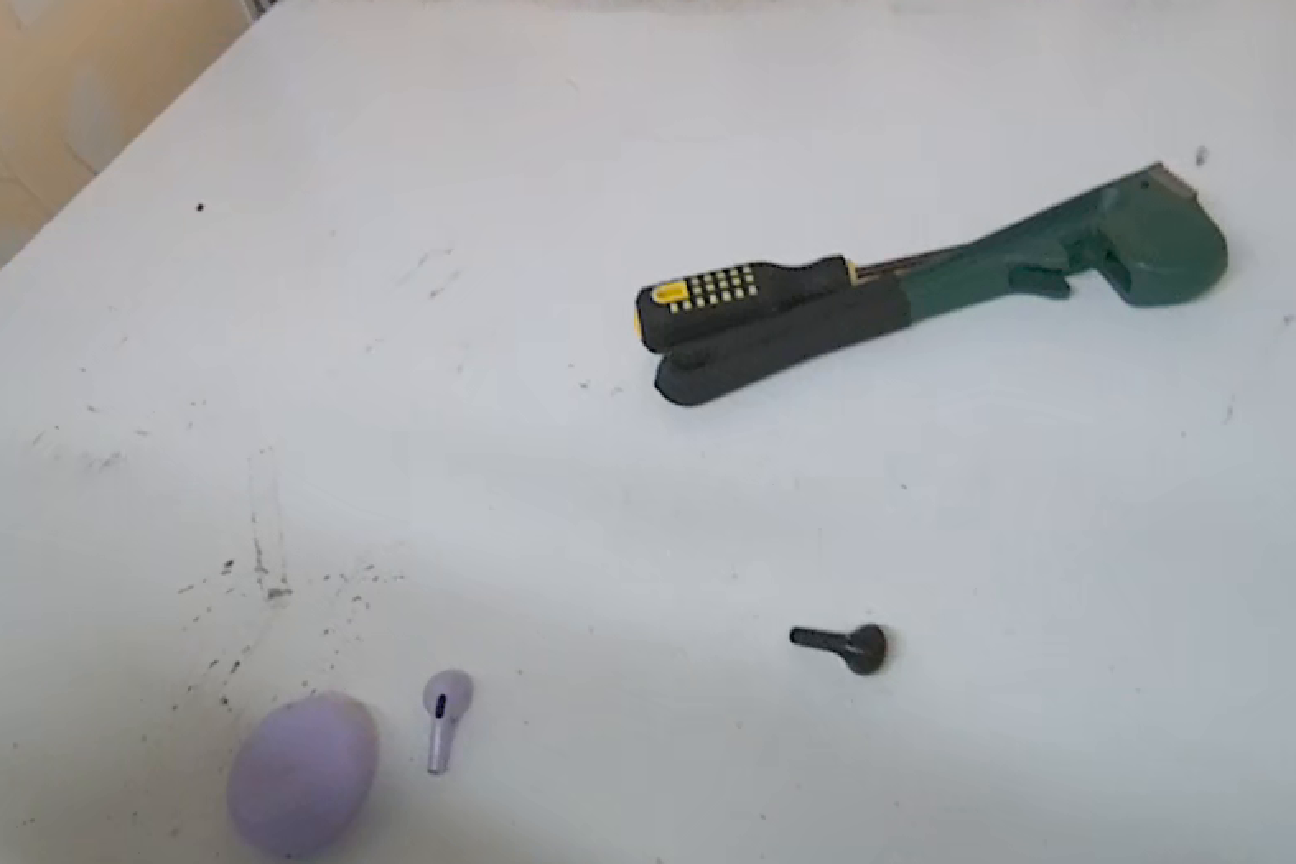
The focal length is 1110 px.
Which way should someone move the lilac case near 302,775 so it appears centred left-to-right in the photo, with the camera unchanged? right
Estimate the width of the lilac case near 302,775: is it below 100 millimeters? yes
